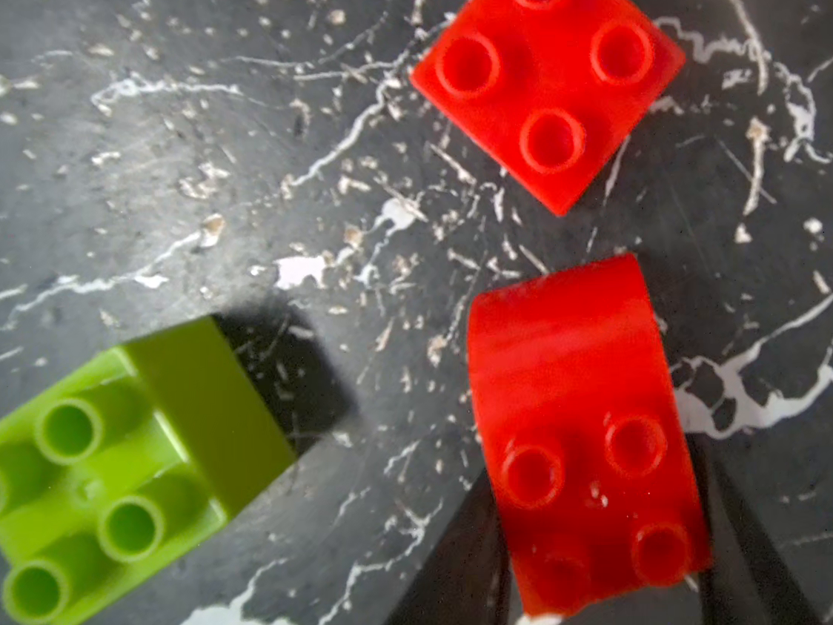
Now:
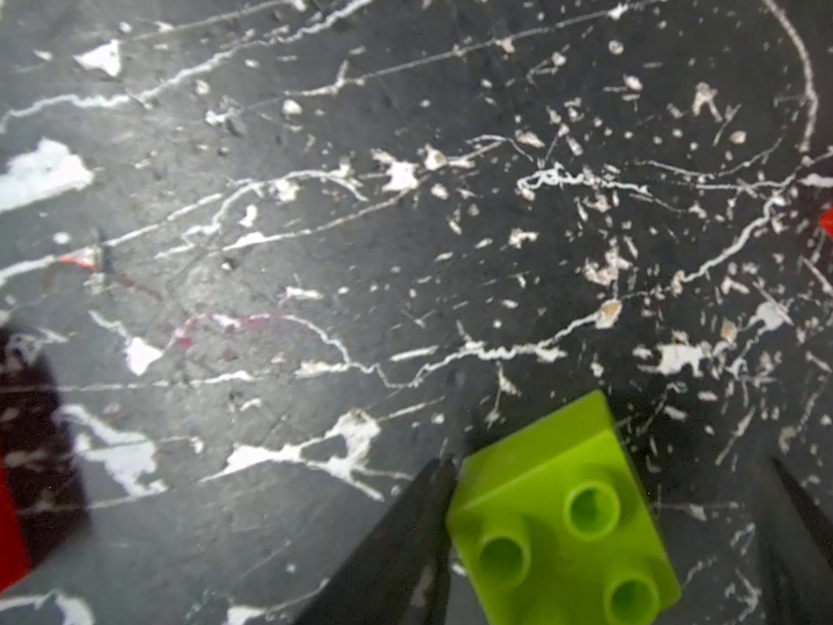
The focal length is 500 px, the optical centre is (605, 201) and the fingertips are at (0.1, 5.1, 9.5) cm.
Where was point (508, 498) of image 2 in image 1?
[9, 429]
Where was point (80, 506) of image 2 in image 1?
out of view
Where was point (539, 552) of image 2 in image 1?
[29, 483]
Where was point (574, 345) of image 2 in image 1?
[178, 268]
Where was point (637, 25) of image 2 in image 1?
out of view
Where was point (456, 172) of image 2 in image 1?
[23, 95]
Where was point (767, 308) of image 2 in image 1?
[394, 205]
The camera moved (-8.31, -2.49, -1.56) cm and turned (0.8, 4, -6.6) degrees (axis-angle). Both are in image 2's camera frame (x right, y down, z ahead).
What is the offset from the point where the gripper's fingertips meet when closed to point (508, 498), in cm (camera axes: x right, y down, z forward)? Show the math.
Match in image 1: (9, 429)
Lens distortion: small
Corrected for the turn = (9, 429) rotated by (-0.8, -4, 6.6) degrees = (-113, 380)
Disparity in x = -113 − 508 = -621 px
Pixels from centre = -113 − 605 = -718 px
Depth = (focal length × move right − pixels from centre × move ahead) / disparity = (500 × (-8.31) − (-718) × (-1.56)) / (-621) = (-4155 − 1120.08) / (-621) = -5275.08 / (-621) = 8.5 cm
Right of the camera ≈ -1.7 cm
Down from the camera ≈ 4.7 cm
From the fingertips = (right, down, depth) − fingertips = (-1.7, 4.7, 8.5) − (0.1, 5.1, 9.5) = (-1.8, -0.4, -1.0) cm
Would closing now pinch that exact spot? yes
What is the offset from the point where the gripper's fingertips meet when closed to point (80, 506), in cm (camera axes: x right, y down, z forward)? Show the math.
Match in image 1: out of view, so can't triangulate
Estimated depth ≈ 9.6 cm
Right of the camera ≈ -10.1 cm
Down from the camera ≈ 5.5 cm
From the fingertips = (right, down, depth) − fingertips = (-10.1, 5.5, 9.6) − (0.1, 5.1, 9.5) = (-10.2, 0.4, 0.1) cm
Would closing now pinch that exact spot? no
